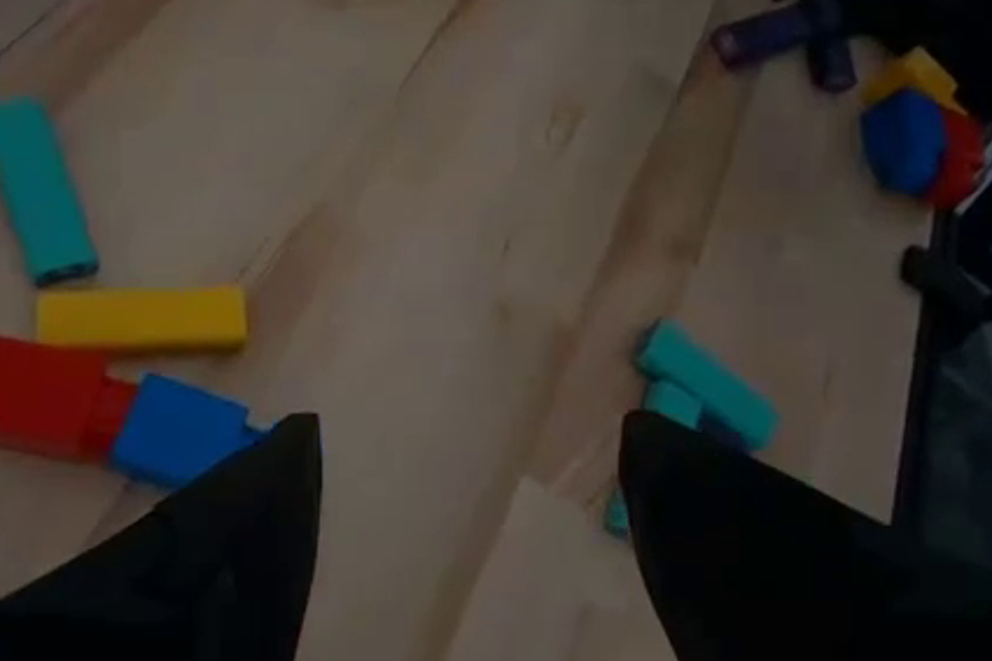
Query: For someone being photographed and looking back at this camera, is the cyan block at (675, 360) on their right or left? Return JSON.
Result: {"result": "left"}
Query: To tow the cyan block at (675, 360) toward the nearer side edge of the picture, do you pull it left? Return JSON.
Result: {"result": "no"}
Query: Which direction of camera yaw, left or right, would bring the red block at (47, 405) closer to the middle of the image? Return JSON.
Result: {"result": "left"}
